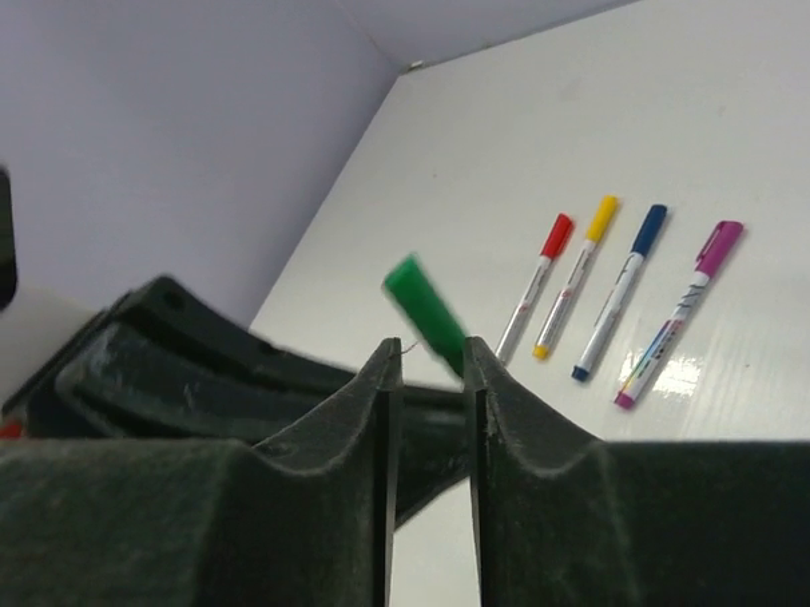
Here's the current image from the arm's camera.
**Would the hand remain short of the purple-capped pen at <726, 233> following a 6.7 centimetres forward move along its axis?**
Yes

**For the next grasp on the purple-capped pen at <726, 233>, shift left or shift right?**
Right

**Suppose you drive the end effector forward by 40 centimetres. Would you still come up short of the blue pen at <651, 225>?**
No

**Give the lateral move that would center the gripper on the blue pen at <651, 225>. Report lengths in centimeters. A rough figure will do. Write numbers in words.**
Sixteen centimetres to the right

